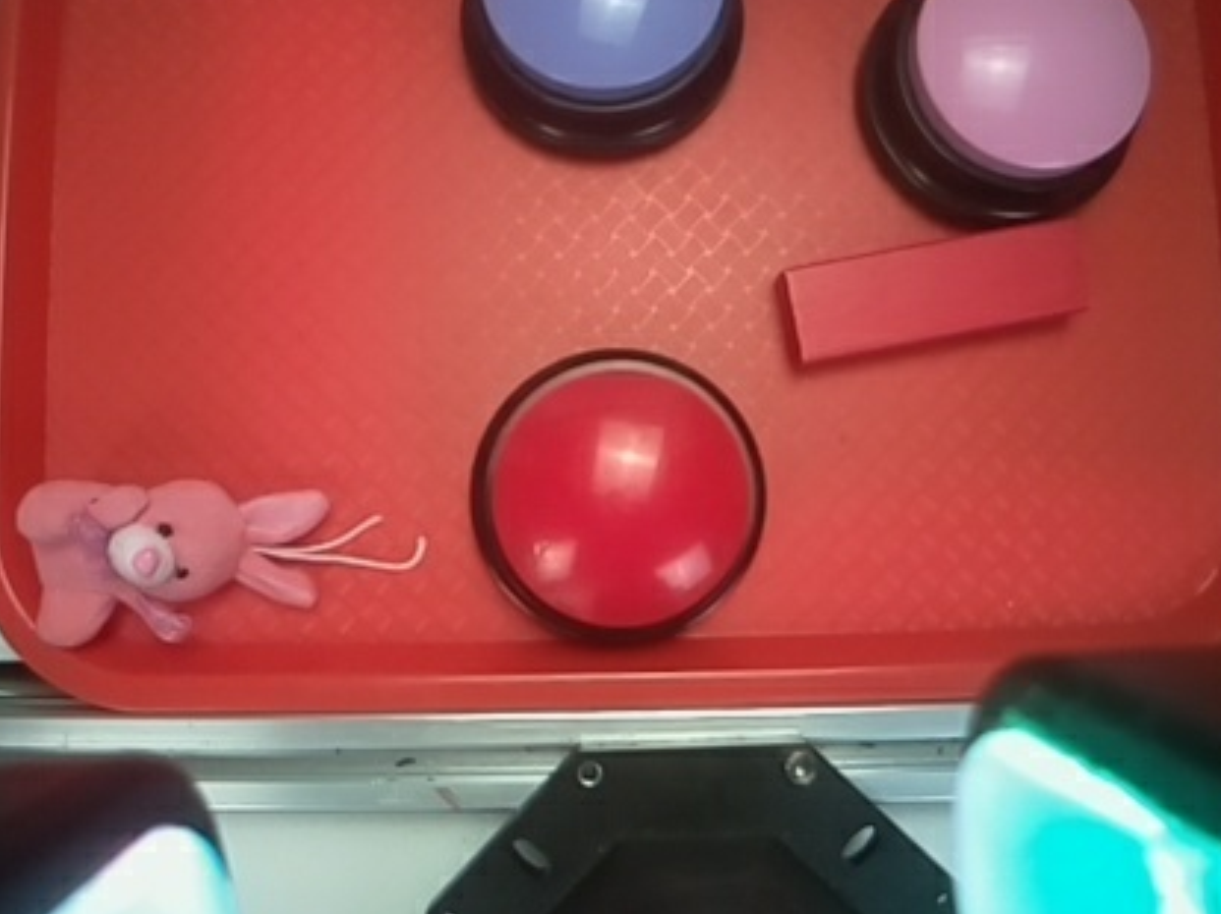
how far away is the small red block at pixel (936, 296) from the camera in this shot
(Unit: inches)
11.4

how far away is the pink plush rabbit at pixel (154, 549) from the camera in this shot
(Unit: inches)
10.6

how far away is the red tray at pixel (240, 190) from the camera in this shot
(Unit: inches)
12.1

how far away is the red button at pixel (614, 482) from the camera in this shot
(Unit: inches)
10.4

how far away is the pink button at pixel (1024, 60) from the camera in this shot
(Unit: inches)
10.9

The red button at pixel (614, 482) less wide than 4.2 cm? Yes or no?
no

